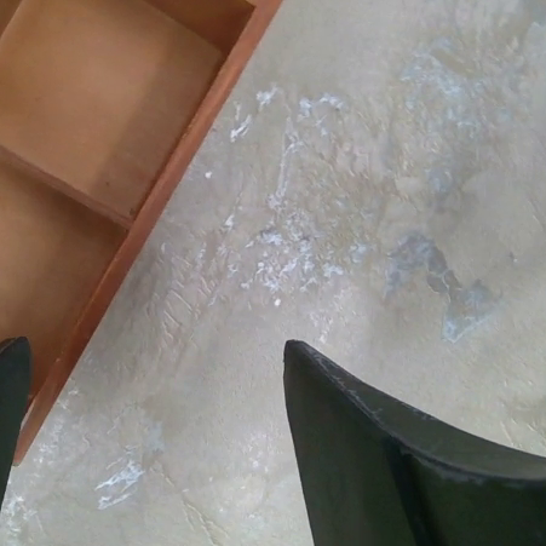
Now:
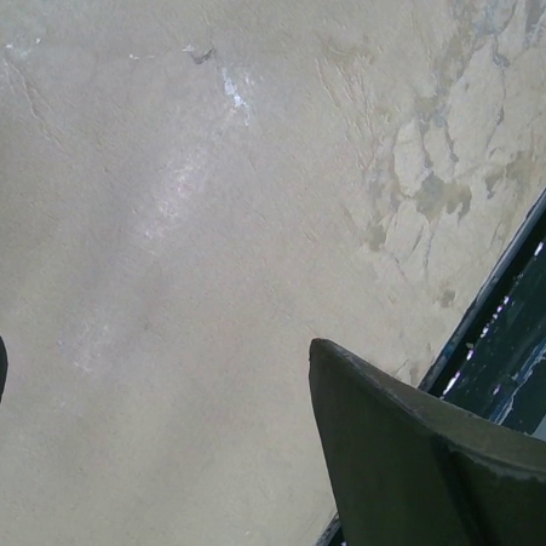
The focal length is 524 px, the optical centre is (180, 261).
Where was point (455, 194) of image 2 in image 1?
out of view
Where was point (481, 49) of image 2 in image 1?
out of view
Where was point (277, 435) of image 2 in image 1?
out of view
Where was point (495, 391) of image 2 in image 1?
out of view
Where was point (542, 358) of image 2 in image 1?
out of view
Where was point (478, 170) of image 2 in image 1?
out of view
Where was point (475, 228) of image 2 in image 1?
out of view
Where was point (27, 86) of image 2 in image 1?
[204, 521]
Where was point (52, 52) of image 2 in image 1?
[225, 486]
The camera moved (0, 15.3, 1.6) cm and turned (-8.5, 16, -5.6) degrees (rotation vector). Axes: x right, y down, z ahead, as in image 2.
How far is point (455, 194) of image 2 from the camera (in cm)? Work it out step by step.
In image 1: out of view, so can't triangulate
Depth ≈ 33.1 cm
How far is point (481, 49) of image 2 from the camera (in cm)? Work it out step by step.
In image 1: out of view, so can't triangulate
Depth ≈ 31.0 cm
